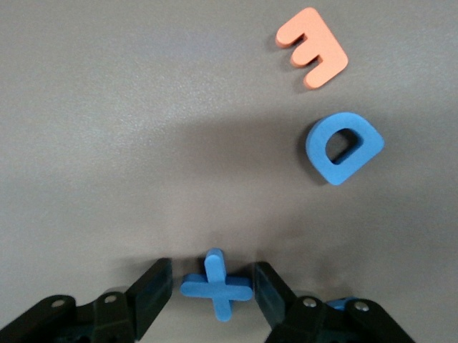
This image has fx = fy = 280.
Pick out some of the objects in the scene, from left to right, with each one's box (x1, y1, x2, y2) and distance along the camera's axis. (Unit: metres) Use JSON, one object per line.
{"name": "blue plastic piece", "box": [180, 248, 253, 322], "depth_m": 0.143}
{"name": "blue plastic piece", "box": [306, 112, 384, 185], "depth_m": 0.128}

